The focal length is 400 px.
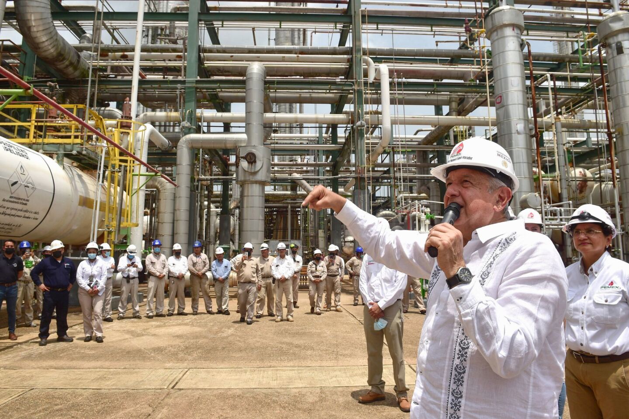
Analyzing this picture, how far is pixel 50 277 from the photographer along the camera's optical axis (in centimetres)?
723

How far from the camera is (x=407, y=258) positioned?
2016 millimetres

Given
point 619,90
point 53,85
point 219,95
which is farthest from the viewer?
point 219,95

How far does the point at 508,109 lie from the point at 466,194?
33.3ft

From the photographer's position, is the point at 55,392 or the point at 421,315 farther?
the point at 421,315

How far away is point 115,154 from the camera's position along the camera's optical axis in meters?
11.1

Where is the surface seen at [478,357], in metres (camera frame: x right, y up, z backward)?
(0.57, -0.52, -1.40)

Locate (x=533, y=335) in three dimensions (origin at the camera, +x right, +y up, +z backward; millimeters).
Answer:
(715, -409, -1295)

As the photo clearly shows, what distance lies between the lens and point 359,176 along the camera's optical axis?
15.2 meters

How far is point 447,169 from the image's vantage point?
71.4 inches

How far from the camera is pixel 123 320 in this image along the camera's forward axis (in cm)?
980

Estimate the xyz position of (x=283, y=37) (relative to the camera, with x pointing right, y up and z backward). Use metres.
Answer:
(-1.84, 10.24, -23.75)

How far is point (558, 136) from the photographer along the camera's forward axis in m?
12.7

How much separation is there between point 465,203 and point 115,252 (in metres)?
15.4

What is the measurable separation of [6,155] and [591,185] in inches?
721

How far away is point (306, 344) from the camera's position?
707 centimetres

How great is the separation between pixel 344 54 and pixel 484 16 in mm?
5417

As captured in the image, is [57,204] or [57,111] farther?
[57,111]

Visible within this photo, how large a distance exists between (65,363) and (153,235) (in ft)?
55.8

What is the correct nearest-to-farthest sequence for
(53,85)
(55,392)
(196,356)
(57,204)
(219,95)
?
(55,392) → (196,356) → (57,204) → (53,85) → (219,95)

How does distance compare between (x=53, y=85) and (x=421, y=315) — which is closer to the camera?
(x=421, y=315)

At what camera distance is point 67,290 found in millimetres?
7387

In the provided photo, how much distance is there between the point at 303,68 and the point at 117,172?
29.2 feet
